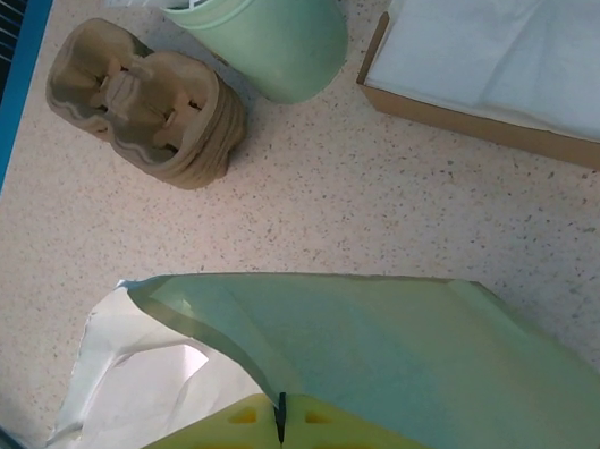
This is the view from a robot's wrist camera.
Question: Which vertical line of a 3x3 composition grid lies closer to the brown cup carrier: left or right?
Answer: Left.

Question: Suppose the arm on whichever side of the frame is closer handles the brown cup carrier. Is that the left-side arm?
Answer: Yes.

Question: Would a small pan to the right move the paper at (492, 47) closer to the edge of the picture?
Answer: No.

